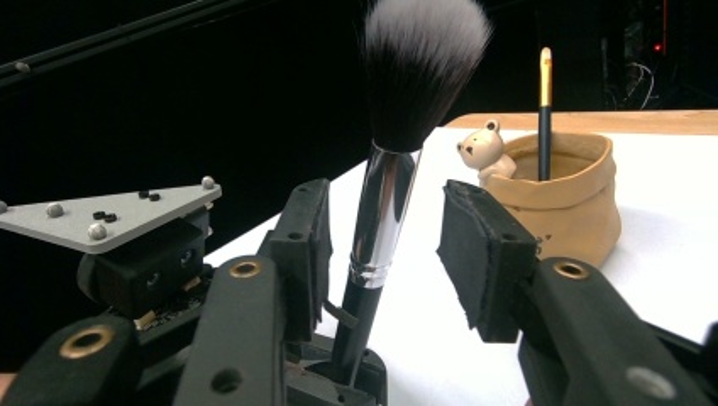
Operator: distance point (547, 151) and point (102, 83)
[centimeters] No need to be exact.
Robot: Estimated: 83 centimetres.
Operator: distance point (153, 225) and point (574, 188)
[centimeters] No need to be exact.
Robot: Estimated: 21 centimetres.
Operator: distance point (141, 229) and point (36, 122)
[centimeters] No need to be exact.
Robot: Estimated: 77 centimetres.
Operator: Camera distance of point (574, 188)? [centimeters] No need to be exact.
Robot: That's 20 centimetres.
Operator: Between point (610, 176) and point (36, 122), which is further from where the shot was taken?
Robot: Probably point (36, 122).
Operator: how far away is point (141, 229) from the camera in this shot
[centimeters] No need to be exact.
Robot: 15 centimetres or so.
